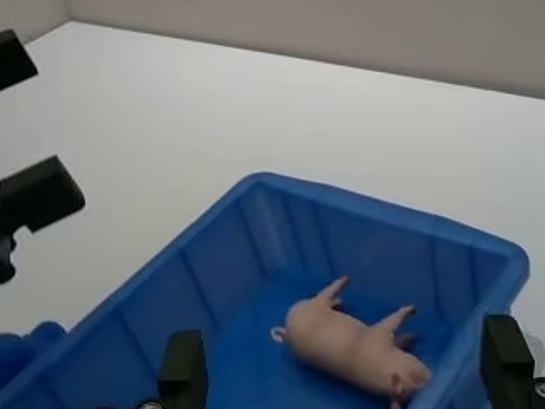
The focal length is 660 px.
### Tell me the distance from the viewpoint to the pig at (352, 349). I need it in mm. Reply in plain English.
Looks like 330 mm.

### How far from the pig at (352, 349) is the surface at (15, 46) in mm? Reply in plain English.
Around 205 mm, point to point.

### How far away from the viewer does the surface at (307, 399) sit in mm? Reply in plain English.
349 mm, roughly.

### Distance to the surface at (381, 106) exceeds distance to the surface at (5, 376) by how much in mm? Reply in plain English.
Around 176 mm deeper.

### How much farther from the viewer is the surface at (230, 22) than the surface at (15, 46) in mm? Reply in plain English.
464 mm behind.

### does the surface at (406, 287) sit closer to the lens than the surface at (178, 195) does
yes

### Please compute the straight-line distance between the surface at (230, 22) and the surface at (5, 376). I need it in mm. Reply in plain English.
455 mm

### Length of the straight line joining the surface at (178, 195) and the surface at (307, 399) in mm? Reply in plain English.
Roughly 235 mm in a straight line.

